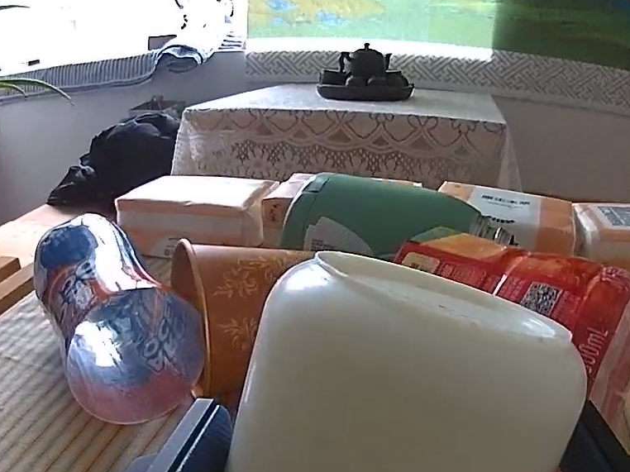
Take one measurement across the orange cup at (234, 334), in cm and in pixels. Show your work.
True size ≈ 6.5 cm
Opposite edges: (228, 397), (243, 247)
Size in the image = √((243 − 228)² + (397 − 247)²) = 151 px
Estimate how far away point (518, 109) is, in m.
1.603
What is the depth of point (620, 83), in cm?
151.1
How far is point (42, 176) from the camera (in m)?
1.938
